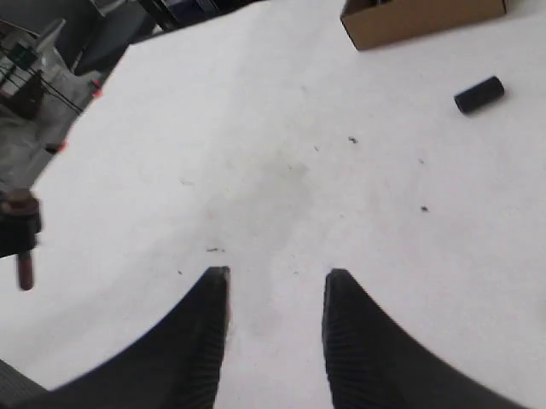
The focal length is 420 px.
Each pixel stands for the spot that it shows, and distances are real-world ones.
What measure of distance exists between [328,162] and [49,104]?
2.510 meters

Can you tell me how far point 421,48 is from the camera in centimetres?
41.1

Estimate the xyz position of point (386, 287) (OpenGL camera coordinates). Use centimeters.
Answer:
(7.5, -7.2, -29.5)

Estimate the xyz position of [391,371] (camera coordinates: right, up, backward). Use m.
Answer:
(0.019, -0.031, -0.071)

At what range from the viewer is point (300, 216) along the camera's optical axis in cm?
37.3

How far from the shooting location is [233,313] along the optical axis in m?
0.354

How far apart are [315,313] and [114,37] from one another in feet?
6.587

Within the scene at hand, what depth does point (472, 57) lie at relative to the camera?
1.216 ft

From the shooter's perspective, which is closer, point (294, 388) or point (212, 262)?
point (294, 388)

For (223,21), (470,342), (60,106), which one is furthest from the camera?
(60,106)

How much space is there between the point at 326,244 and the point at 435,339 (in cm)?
11.0

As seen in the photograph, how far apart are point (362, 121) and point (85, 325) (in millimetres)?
359

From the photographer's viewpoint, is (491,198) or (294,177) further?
(294,177)

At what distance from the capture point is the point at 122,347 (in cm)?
40.4

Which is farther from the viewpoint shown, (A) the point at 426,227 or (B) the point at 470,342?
(A) the point at 426,227

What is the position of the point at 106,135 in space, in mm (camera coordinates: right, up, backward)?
(-284, 82, -692)

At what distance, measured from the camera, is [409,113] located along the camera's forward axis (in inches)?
14.68

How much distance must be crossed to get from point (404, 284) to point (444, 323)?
36mm

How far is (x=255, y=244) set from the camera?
383mm

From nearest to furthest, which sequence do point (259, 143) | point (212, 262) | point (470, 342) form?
point (470, 342)
point (212, 262)
point (259, 143)

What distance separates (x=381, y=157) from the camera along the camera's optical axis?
14.24 inches

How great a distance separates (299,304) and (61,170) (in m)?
0.555

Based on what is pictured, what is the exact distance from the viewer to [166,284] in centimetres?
41.8
